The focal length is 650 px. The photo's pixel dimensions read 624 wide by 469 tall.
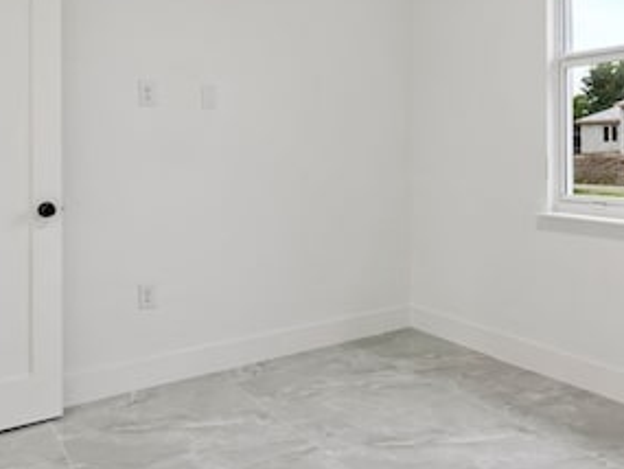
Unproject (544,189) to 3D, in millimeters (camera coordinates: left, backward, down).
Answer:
(-1206, -3230, -231)

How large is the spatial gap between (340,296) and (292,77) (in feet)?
4.38

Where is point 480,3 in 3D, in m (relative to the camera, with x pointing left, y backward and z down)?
(-0.96, -3.50, -1.32)

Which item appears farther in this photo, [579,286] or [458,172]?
[458,172]

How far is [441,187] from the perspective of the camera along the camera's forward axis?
3.95m

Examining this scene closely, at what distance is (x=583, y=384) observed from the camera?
3.08 metres

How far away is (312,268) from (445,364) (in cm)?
95

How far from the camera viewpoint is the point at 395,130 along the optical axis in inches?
163

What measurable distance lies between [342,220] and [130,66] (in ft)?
4.88

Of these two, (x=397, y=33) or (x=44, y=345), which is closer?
(x=44, y=345)

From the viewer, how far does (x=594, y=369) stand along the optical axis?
9.91 ft

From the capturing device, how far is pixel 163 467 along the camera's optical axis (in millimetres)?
2623

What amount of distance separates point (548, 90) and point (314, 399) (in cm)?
189

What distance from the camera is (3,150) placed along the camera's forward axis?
293 centimetres

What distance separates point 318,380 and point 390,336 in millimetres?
824

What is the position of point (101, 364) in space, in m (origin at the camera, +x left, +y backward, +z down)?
(0.95, -3.36, 0.59)

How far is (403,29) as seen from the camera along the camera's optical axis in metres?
4.09

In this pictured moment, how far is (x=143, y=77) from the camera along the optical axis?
330 centimetres

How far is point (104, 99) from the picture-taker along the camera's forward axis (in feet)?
10.6

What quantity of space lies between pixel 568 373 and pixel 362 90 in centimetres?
202

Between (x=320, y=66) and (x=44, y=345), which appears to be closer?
(x=44, y=345)
